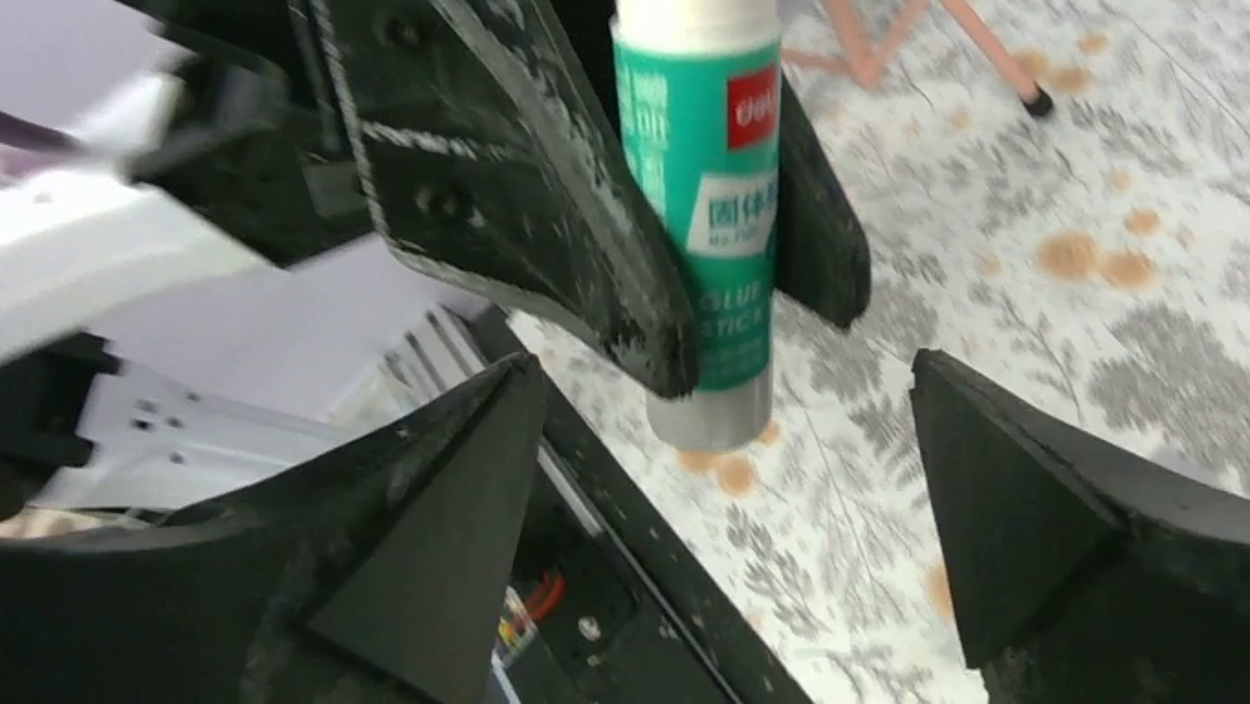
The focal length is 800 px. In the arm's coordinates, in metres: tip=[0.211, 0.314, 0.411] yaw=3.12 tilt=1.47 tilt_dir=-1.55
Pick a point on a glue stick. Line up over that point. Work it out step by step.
Glue stick: pixel (697, 24)
Spot straight below the gripper: (725, 370)
Offset right in the image ≈ 0.033 m (as if seen from straight overhead; perspective puts the point's pixel left of the landing spot)
Offset up in the image ≈ 0.000 m
Image right, in the arm's axes = (cos(yaw), sin(yaw)) = (cos(3.12), sin(3.12)) = (-1.000, 0.022)
Image up, in the arm's axes = (-sin(yaw), cos(yaw)) = (-0.022, -1.000)
Move = offset right × image right + offset up × image up = 0.033 × (-1.000, 0.022) + 0.000 × (-0.022, -1.000) = (-0.033, 0.001) m
Goal = tip + move = (0.211, 0.314) + (-0.033, 0.001) = (0.178, 0.315) m
Distance to move = √((-0.033)² + 0.001²) = 0.033 m
Lined up already (within 0.02 m)? 0.033 ≥ 0.02, so no
